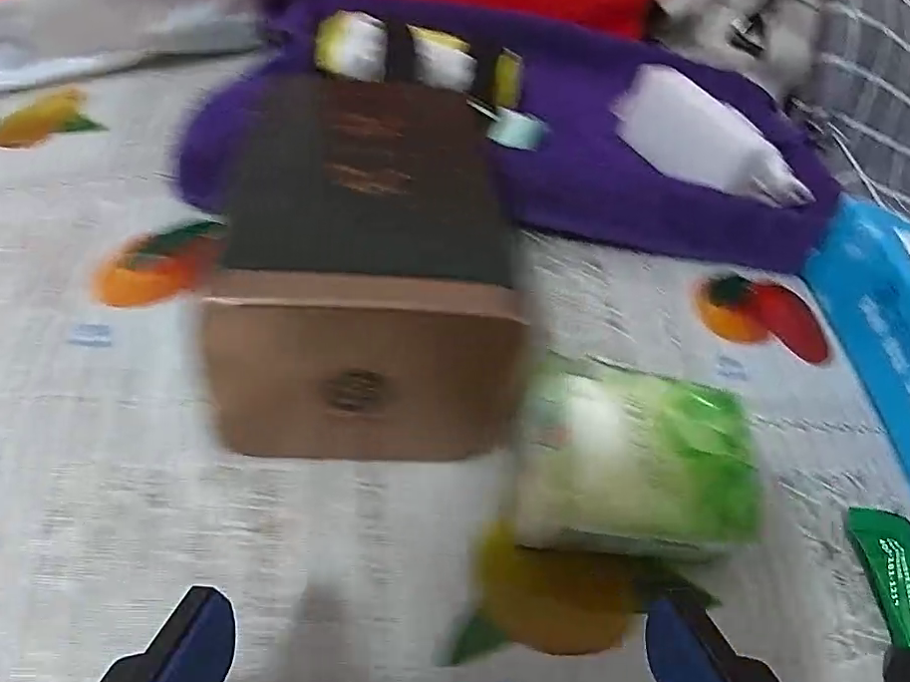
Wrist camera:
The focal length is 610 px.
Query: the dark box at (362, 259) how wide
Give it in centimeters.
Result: 6.9
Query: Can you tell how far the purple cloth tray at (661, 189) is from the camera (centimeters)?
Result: 23.8
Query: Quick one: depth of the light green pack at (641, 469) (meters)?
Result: 0.168
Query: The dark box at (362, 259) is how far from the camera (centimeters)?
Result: 13.7
